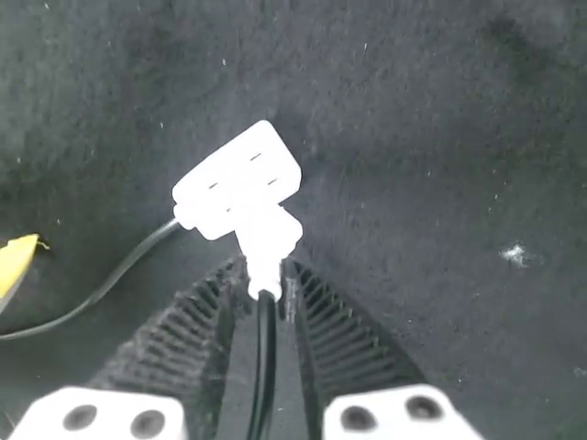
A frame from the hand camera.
The spot at (441, 357) is at a depth of 21 cm.
The spot at (473, 166) lies at roughly 18 cm from the camera.
Depth-wise, of the spot at (164, 205) and the white socket block at (237, 181), the nearer is the white socket block at (237, 181).
From the lens, the spot at (50, 203) is about 20 cm away.
Along the camera's viewing axis, the spot at (288, 112) is 18 cm out.
From the viewpoint of this photo, the spot at (150, 103) is 18 cm away.
The spot at (205, 41) appears at a camera distance of 17 cm.
